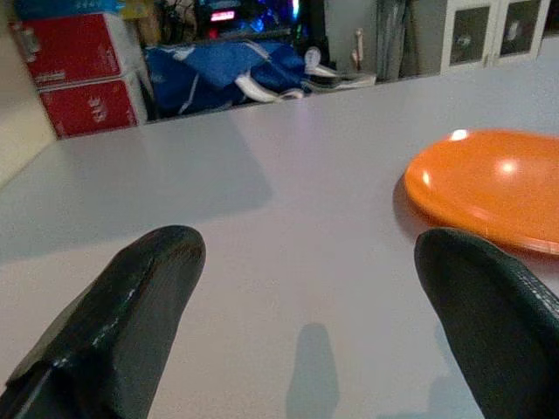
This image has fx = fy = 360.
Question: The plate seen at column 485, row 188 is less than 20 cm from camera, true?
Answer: No

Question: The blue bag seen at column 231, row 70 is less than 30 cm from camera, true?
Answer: No

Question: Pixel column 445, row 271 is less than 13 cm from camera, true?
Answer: Yes

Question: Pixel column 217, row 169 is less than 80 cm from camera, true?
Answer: Yes

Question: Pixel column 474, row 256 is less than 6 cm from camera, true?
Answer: No

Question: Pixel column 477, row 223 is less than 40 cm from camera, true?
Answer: Yes

